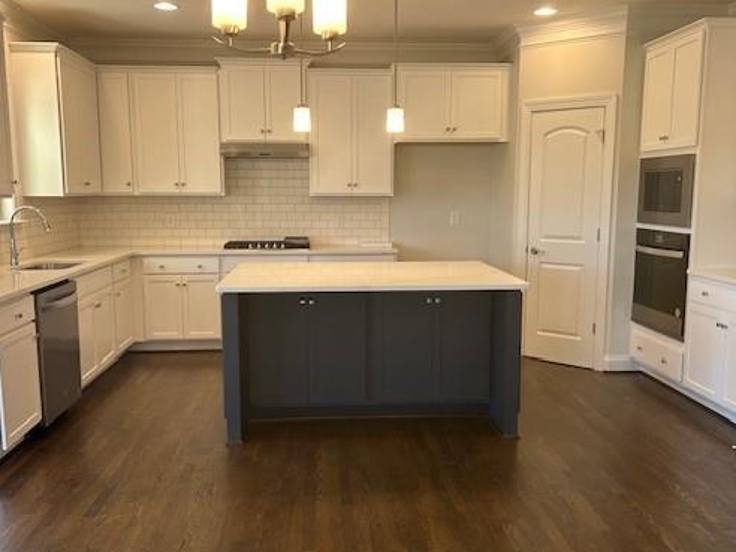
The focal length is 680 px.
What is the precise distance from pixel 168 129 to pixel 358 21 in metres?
1.89

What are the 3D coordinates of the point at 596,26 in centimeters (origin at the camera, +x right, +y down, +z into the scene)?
(172, -188, 520)

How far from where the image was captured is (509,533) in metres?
2.80

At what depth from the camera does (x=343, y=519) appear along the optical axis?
2895 mm

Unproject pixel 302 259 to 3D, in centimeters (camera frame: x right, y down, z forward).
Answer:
(-57, -14, 593)

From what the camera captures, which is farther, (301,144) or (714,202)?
(301,144)

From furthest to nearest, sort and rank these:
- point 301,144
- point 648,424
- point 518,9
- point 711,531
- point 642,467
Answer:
point 301,144 → point 518,9 → point 648,424 → point 642,467 → point 711,531

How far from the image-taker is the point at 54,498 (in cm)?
310

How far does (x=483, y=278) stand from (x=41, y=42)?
396 cm

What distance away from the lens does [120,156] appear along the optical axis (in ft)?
19.5

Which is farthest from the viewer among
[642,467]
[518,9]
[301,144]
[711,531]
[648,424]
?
[301,144]

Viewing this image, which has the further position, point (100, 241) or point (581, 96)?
point (100, 241)

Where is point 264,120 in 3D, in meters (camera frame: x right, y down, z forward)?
(-0.91, -1.36, 5.97)

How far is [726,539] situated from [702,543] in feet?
0.40

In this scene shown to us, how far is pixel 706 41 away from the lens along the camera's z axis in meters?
4.38

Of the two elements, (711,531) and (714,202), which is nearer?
(711,531)

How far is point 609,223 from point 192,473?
3.59 metres

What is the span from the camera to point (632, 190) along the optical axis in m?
5.21

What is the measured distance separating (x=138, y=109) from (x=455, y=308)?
353 centimetres

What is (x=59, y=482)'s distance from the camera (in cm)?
329

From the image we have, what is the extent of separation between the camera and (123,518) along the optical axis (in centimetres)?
291

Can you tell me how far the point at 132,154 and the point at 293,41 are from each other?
1.75m

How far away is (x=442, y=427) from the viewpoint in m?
4.08
